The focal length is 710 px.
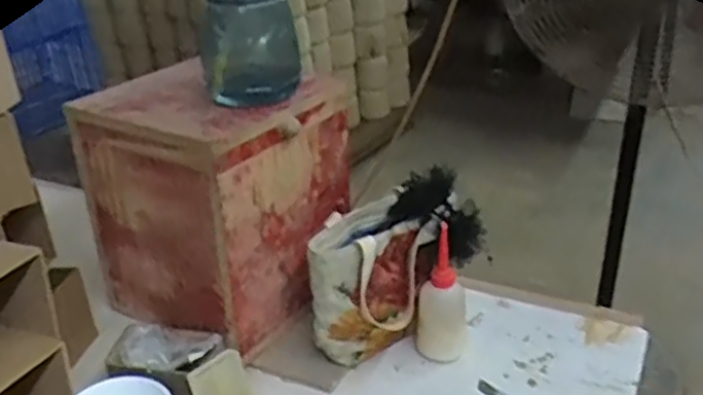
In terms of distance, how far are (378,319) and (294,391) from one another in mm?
132

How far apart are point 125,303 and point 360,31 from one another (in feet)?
6.314

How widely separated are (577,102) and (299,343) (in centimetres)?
181.5

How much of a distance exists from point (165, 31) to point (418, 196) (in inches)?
70.20

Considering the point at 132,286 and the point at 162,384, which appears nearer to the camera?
the point at 162,384

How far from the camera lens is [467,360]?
86.8cm

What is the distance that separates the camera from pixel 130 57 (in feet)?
8.500

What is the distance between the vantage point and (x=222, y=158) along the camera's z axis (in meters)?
0.760

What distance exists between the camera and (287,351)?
2.984ft

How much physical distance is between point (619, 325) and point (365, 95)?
207.3 cm

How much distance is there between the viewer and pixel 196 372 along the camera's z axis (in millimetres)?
793

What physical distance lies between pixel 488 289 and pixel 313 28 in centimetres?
180.9

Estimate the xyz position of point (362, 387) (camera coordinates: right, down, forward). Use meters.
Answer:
(0.013, 0.228, 0.852)

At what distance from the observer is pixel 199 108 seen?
2.726 ft

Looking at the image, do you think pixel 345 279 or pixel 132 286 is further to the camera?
pixel 132 286

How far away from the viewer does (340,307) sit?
0.841 metres

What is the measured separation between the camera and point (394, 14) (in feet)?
8.870

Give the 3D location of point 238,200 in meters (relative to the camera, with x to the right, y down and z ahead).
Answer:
(-0.126, 0.003, 0.792)

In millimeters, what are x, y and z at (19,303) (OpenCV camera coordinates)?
(-355, 114, 756)

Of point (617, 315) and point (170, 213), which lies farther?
point (617, 315)

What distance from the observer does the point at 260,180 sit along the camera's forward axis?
2.680 ft
